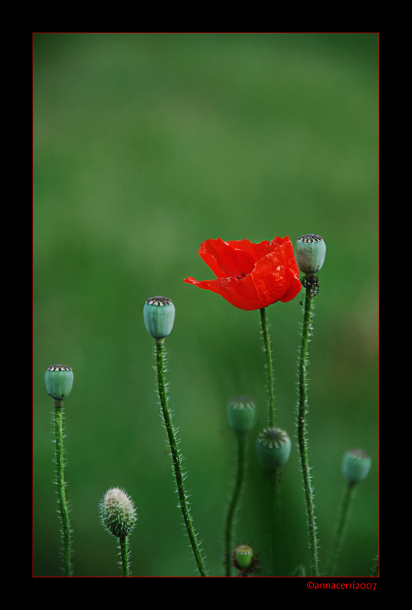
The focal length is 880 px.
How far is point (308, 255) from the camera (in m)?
0.435
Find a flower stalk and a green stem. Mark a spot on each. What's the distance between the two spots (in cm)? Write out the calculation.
Flower stalk: at (175, 455), depth: about 41.4 cm
Green stem: at (303, 431), depth: about 42.2 cm
Difference across the image: about 6.2 cm
Depth difference = 42.2 - 41.4 = 0.8 cm
Distance = sqrt(difference across the image^2 + depth difference^2) = sqrt(6.2^2 + 0.8^2) = 6.3 cm
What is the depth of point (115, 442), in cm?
66.9
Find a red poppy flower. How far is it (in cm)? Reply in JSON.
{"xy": [251, 271], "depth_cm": 46.1}
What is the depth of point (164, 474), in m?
0.658
